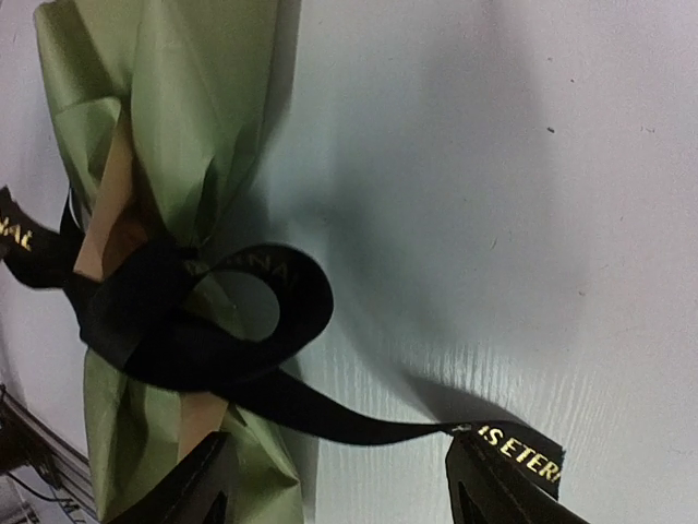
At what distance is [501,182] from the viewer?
0.478ft

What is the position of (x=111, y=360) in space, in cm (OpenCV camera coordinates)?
(-7.8, 3.3, 10.8)

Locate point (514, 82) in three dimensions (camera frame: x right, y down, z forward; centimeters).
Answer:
(7.5, -7.8, 13.8)

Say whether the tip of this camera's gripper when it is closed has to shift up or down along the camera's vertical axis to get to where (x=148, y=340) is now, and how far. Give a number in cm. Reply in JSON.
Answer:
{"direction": "up", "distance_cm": 2.5}

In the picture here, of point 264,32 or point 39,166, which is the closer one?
point 264,32

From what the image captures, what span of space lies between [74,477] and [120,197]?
39.6cm

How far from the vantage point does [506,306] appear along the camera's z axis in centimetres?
15.0

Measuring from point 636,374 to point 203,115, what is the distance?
0.707 ft

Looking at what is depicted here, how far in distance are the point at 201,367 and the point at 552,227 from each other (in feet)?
0.47

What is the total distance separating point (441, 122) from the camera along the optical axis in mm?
152

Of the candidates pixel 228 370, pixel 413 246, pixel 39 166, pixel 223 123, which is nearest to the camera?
pixel 228 370

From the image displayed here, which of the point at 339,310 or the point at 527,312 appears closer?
the point at 527,312

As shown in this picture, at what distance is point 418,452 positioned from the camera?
0.17m

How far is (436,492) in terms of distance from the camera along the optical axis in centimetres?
16.9

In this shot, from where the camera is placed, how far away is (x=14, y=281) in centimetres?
32.8

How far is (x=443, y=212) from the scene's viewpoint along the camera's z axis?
15.6 cm

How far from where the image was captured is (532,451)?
148 millimetres

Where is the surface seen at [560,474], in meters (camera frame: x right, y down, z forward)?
(0.109, 0.105, 0.145)

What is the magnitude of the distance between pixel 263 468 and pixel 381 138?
170mm

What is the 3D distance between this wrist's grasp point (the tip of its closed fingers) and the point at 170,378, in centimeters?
6.1

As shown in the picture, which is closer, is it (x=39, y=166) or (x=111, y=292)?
(x=111, y=292)

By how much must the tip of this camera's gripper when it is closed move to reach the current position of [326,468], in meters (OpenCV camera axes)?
(-0.010, 0.066, 0.098)

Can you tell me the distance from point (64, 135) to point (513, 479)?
213 millimetres

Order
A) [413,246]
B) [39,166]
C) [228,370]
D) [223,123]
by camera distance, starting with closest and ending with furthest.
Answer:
[228,370]
[223,123]
[413,246]
[39,166]

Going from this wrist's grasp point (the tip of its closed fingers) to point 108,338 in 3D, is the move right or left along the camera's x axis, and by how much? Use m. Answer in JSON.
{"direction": "left", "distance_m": 0.081}

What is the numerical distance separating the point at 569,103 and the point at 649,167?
0.04m

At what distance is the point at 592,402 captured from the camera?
13.8 centimetres
